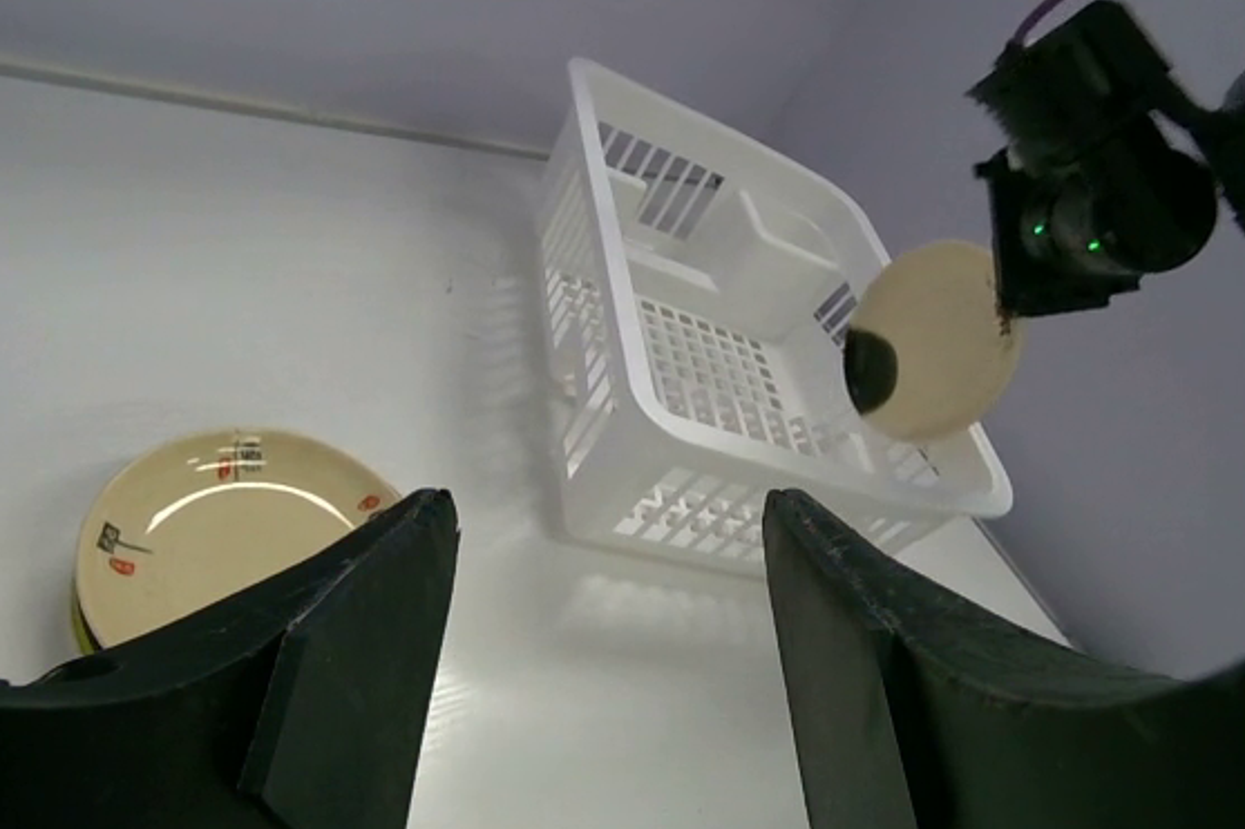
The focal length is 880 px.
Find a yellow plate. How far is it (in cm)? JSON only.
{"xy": [215, 512], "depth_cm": 40.8}
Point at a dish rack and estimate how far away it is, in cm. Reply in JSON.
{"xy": [711, 267], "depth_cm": 78.9}
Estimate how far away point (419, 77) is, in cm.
77.0
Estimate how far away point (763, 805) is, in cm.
49.2
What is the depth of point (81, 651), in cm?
36.4
